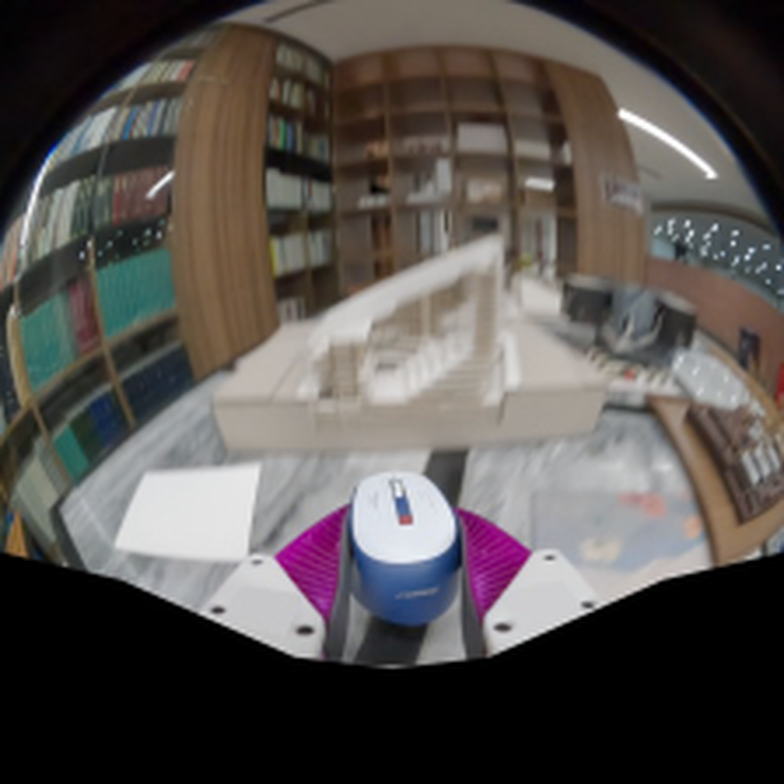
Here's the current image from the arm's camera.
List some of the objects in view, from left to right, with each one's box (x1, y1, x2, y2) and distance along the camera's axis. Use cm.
- white paper sheet: [116, 462, 262, 564], 28.7 cm
- teal book: [140, 252, 161, 318], 103.4 cm
- teal book: [147, 248, 164, 312], 106.0 cm
- white architectural model: [301, 238, 518, 416], 43.6 cm

